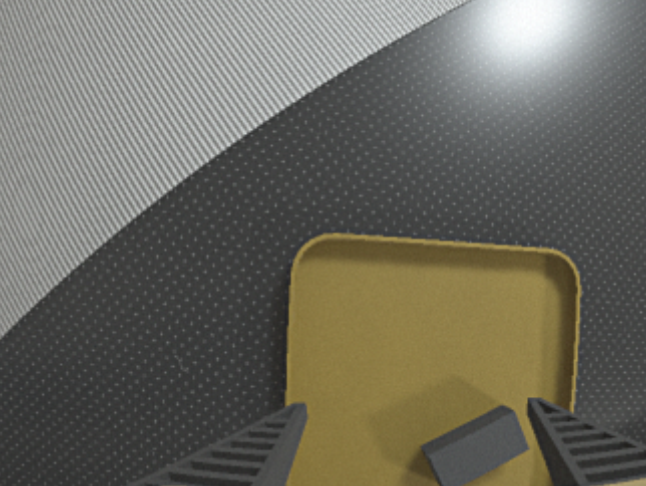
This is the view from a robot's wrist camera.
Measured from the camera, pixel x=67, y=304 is 36.8 cm away.
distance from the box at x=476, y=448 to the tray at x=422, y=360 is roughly 8.3 cm
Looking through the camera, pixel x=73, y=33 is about 119.5 cm away.
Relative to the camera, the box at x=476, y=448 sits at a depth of 33.8 cm.
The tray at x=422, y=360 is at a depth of 37.1 cm.
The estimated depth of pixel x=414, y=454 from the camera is 36.3 cm.
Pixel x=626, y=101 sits 40.5 cm from the camera.
